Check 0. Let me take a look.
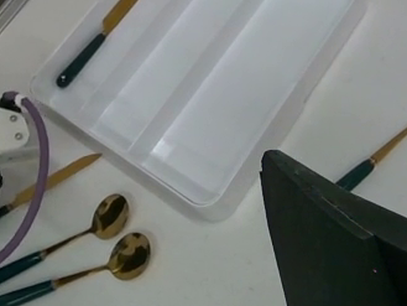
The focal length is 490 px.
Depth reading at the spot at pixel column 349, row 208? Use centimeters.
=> 10.1 cm
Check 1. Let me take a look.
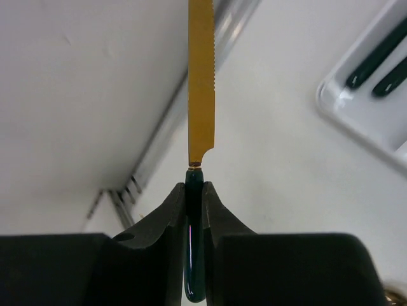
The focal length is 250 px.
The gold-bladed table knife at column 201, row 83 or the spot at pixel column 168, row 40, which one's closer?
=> the gold-bladed table knife at column 201, row 83
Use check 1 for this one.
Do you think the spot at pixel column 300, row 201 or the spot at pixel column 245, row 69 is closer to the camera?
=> the spot at pixel column 300, row 201
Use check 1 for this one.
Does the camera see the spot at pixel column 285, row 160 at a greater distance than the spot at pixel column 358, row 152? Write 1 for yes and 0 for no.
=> 1
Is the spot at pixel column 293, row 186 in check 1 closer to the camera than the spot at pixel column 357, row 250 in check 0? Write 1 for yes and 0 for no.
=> 0
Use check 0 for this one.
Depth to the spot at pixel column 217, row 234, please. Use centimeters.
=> 43.2 cm
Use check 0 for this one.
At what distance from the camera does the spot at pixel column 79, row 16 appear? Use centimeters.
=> 60.6 cm
